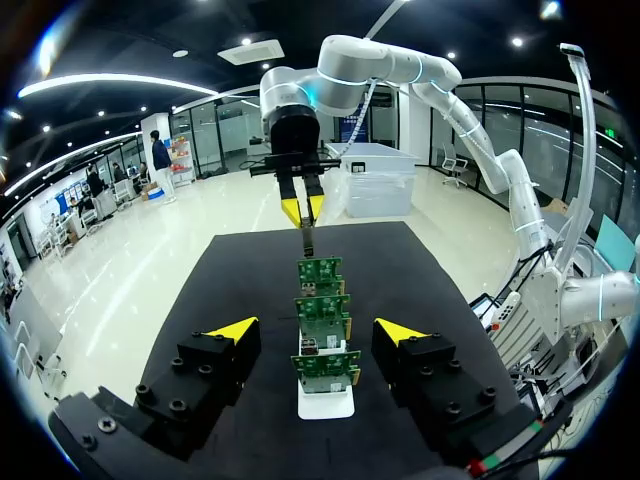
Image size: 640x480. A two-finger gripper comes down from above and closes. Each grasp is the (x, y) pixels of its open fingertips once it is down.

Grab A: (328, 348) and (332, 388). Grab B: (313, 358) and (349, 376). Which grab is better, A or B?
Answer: A

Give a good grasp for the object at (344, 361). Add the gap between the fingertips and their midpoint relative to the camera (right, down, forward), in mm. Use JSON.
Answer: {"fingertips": [[284, 373], [365, 356]], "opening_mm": 86, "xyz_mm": [4, 127, 191]}

